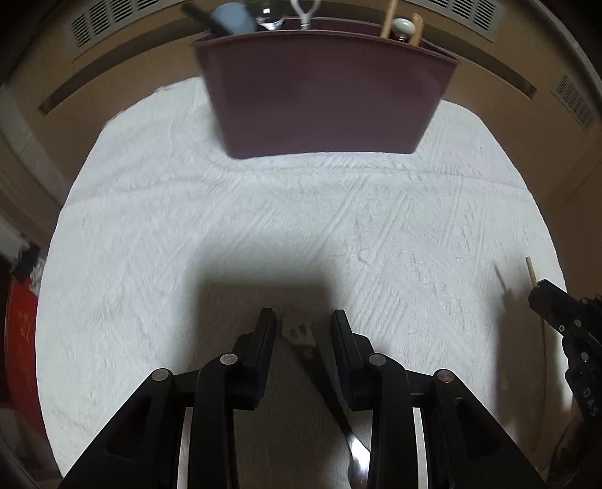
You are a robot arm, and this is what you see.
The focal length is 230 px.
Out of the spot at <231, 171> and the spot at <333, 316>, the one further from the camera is the spot at <231, 171>.
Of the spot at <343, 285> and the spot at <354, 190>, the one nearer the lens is the spot at <343, 285>.
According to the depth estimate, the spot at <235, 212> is 153 millimeters from the camera.
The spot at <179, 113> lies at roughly 207 millimeters from the camera.
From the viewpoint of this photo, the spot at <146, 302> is 125 millimeters away.
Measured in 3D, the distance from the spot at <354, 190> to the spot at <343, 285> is 73 millimeters.
